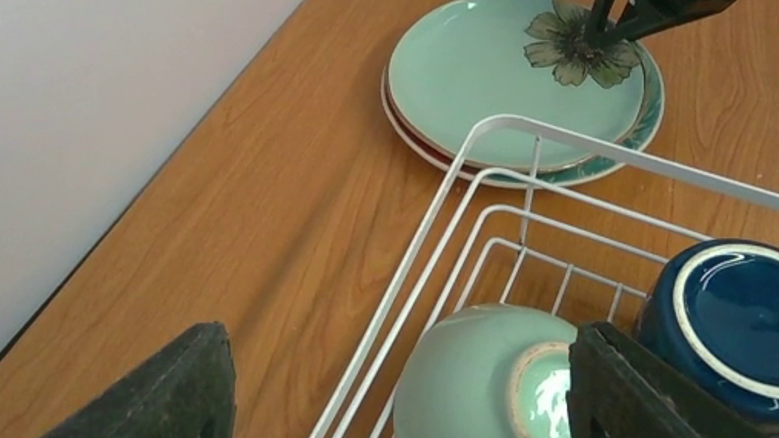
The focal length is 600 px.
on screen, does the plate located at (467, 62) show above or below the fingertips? above
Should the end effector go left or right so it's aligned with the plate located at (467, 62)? right
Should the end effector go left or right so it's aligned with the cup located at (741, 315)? right
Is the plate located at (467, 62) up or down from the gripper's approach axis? down
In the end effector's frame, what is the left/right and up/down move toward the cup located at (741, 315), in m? right by 0.146; down by 0.102
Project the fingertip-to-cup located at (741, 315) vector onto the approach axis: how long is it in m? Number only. 0.128
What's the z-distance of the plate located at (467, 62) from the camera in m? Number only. 0.498
